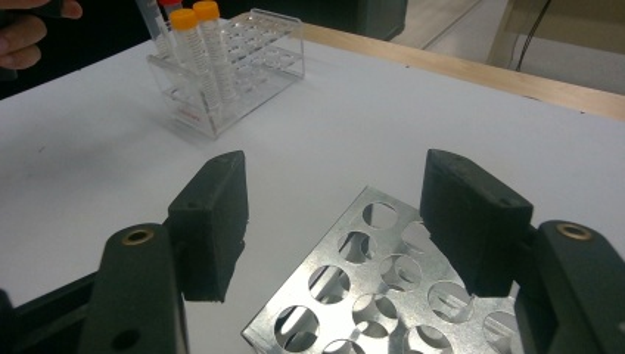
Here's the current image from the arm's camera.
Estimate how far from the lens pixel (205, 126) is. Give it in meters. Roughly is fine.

Roughly 0.33 meters.

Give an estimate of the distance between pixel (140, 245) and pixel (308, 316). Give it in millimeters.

Roughly 92 millimeters.

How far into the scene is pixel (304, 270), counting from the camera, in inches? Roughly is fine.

Roughly 6 inches.

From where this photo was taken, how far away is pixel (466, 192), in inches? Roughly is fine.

Roughly 3 inches.

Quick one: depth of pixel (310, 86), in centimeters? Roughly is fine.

Roughly 41 centimeters.

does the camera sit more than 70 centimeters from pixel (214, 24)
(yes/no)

No.

